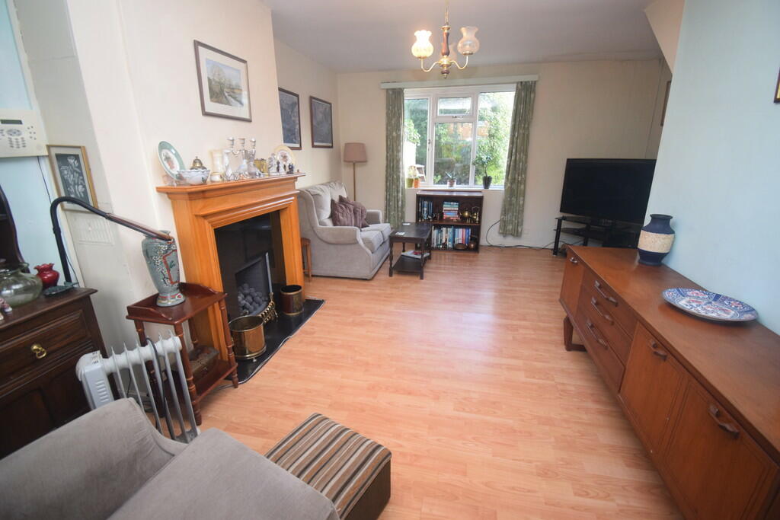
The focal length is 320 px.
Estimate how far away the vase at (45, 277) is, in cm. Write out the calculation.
Opposite edges: (44, 263), (51, 287)
True span ≈ 11.2 cm
Span in the image = √((51 − 44)² + (287 − 263)²) = 25 px
Distance from the camera = focal length × true span ÷ span in the image = 320 × 11.2 ÷ 25 = 143.4 cm
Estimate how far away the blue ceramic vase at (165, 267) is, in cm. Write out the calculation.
Opposite edges: (158, 238), (169, 306)
True span ≈ 36.7 cm
Span in the image = √((169 − 158)² + (306 − 238)²) = 69 px
Distance from the camera = focal length × true span ÷ span in the image = 320 × 36.7 ÷ 69 = 170.2 cm
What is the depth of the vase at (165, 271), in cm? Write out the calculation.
Opposite edges: (158, 238), (168, 307)
True span ≈ 36.6 cm
Span in the image = √((168 − 158)² + (307 − 238)²) = 70 px
Distance from the camera = focal length × true span ÷ span in the image = 320 × 36.6 ÷ 70 = 167.3 cm
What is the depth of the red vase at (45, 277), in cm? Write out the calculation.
Opposite edges: (45, 263), (51, 287)
True span ≈ 11.0 cm
Span in the image = √((51 − 45)² + (287 − 263)²) = 25 px
Distance from the camera = focal length × true span ÷ span in the image = 320 × 11.0 ÷ 25 = 140.8 cm
